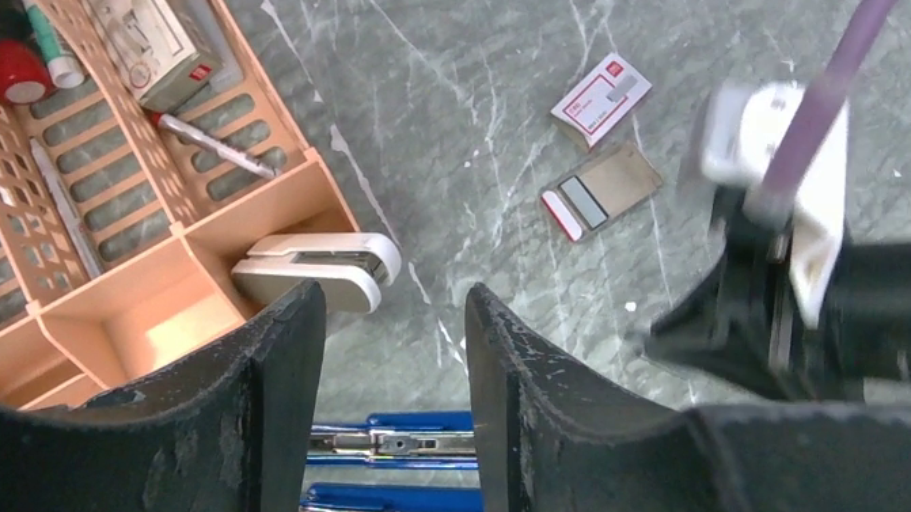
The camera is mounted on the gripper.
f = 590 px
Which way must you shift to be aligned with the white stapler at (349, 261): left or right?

Easy: left.

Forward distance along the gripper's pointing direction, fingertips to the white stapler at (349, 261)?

About 10.6cm along the axis.

